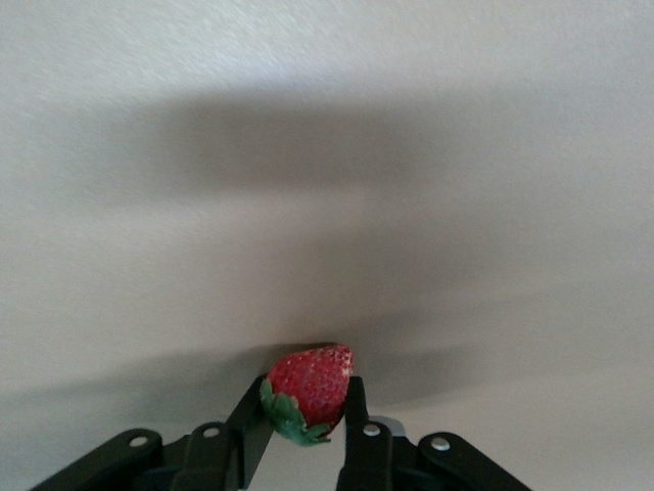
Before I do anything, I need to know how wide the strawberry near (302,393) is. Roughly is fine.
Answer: approximately 3 centimeters
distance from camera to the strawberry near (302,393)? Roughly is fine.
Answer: approximately 13 centimeters
